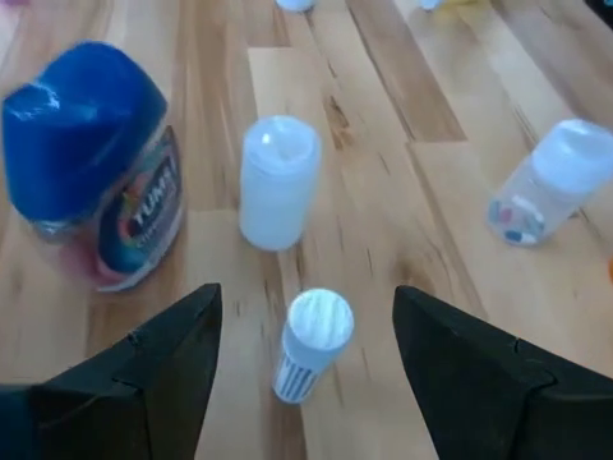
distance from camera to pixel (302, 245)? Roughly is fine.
It's 21cm away.
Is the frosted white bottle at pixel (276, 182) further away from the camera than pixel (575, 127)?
No.
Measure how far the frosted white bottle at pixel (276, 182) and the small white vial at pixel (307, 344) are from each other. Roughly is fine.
roughly 8cm
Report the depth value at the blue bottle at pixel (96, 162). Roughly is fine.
About 12cm.
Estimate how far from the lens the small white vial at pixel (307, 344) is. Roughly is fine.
The camera is 11cm from the small white vial at pixel (307, 344).
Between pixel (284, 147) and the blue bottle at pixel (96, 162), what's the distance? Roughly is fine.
Around 7cm, point to point.
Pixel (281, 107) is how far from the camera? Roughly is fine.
It's 27cm away.
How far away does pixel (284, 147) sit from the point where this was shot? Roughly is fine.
Approximately 16cm.
